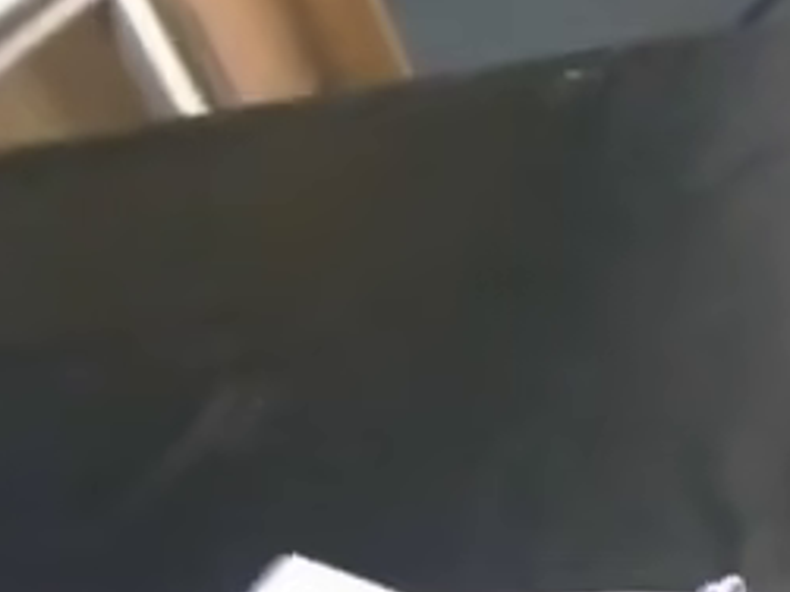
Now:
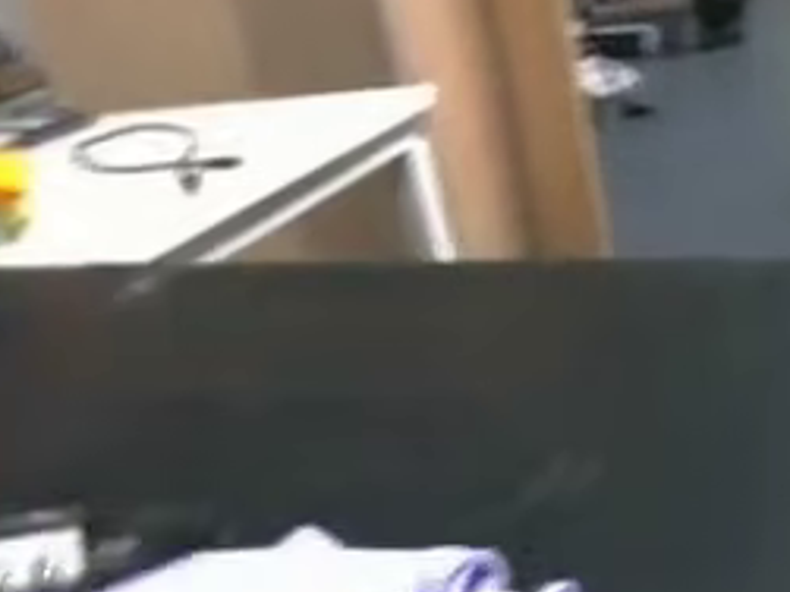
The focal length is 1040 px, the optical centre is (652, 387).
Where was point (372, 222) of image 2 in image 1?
[129, 77]
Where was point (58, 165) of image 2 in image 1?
out of view
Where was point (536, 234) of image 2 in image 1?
[326, 65]
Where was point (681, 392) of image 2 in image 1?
[390, 264]
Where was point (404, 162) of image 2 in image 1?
[109, 4]
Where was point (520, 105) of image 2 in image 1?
out of view
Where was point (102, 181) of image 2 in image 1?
out of view
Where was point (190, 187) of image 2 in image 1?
out of view
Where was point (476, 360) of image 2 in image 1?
[139, 260]
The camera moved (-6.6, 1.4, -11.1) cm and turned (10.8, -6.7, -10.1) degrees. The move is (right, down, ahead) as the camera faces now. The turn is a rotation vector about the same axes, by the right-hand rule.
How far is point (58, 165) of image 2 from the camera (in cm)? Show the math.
Match in image 1: out of view, so can't triangulate
Depth by eye ≈ 128.7 cm
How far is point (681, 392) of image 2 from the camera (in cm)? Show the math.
Match in image 1: (390, 264)
Lens distortion: small
Without the rotation = (390, 264) rotated by (-10.8, 6.7, 10.1) degrees = (525, 428)
Shift in x = 525 - 681 = -156 px
Pixels from centre = 525 - 652 = -127 px
Depth = (focal length × move right - pixels from centre × move ahead) / shift = (1040 × (-6.6) - (-127) × (-11.1)) / (-156) = (-6864 - 1409.7) / (-156) = -8273.7 / (-156) = 53.0 cm
